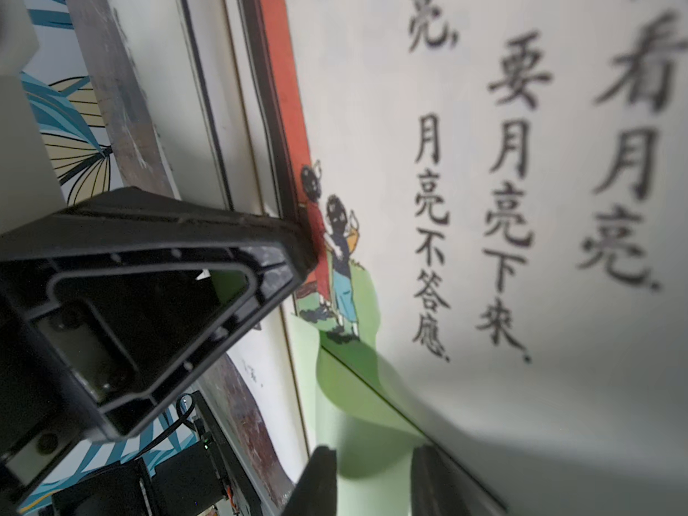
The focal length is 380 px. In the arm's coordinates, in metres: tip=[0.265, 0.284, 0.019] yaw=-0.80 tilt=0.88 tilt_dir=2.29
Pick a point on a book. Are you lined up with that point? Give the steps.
Book: at (366, 414)
Going straight down, the gripper lands at: (387, 456)
Error right in the picture ≈ -0.010 m
Error up in the picture ≈ 0.006 m
Picture right, in the arm's axes = (cos(yaw), sin(yaw)) = (cos(-0.80), sin(-0.80)) = (0.697, -0.717)
Picture up, in the arm's axes = (-sin(yaw), cos(yaw)) = (0.717, 0.697)
Move = error right * picture right + error up * picture up = -0.010 * (0.697, -0.717) + 0.006 * (0.717, 0.697) = (-0.003, 0.011) m
Target = tip + move = (0.265, 0.284) + (-0.003, 0.011) = (0.262, 0.295) m
Length of the move = sqrt((-0.003)^2 + 0.011^2) = 0.011 m
Lined up (within 0.02 m)? 0.011 < 0.02, so yes
